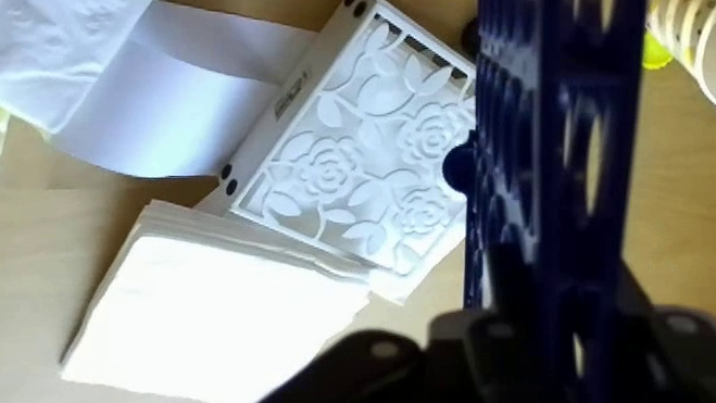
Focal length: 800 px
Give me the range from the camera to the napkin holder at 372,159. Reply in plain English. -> The camera is 519 mm from the napkin holder at 372,159.
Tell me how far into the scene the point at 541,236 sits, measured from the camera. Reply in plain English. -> Approximately 123 mm.
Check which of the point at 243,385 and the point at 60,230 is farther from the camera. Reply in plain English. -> My answer is the point at 243,385.
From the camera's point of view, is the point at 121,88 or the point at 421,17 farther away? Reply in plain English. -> It's the point at 421,17.
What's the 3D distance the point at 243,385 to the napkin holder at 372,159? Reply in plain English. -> My estimate is 208 mm.
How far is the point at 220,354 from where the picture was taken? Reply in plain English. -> Its depth is about 575 mm.
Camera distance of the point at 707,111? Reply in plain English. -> Around 610 mm.
